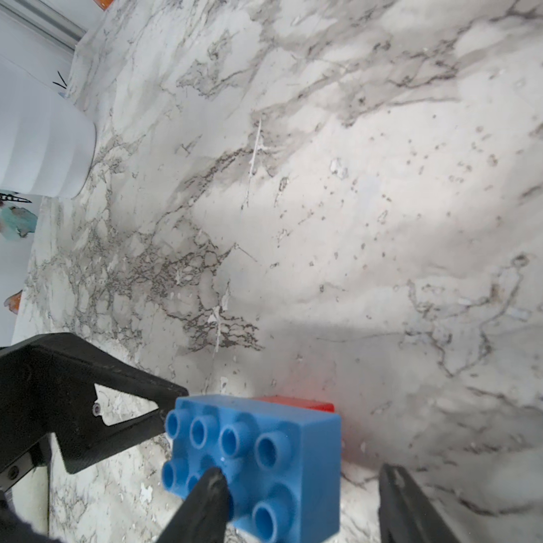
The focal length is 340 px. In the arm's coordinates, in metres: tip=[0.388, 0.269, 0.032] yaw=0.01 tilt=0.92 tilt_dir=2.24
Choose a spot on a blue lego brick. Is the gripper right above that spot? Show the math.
Blue lego brick: at (271, 466)
Going straight down, the gripper lands at: (299, 489)
Offset right in the image ≈ 0.002 m
Offset up in the image ≈ 0.009 m
Image right, in the arm's axes = (cos(yaw), sin(yaw)) = (cos(0.01), sin(0.01)) = (1.000, 0.010)
Image up, in the arm's axes = (-sin(yaw), cos(yaw)) = (-0.010, 1.000)
Move = offset right × image right + offset up × image up = 0.002 × (1.000, 0.010) + 0.009 × (-0.010, 1.000) = (0.002, 0.009) m
Target = tip + move = (0.388, 0.269) + (0.002, 0.009) = (0.390, 0.278) m
Distance to move = √(0.002² + 0.009²) = 0.009 m
Lined up (within 0.02 m)? 0.009 < 0.02, so yes
